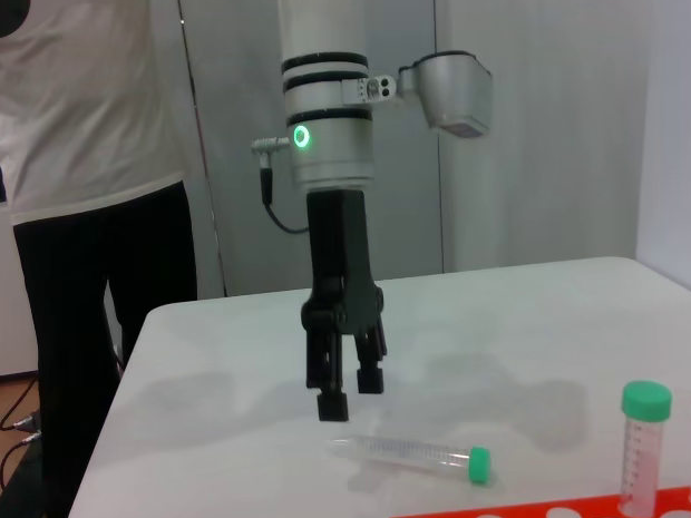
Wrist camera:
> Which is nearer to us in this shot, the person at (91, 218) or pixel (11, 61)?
Should be pixel (11, 61).
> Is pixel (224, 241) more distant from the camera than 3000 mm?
no
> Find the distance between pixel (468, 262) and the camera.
Roughly 174.1 cm.
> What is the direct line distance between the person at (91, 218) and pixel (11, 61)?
Straight line: 25.2 cm.
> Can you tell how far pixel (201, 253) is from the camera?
About 210.7 cm from the camera.
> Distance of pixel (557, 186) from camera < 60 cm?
no
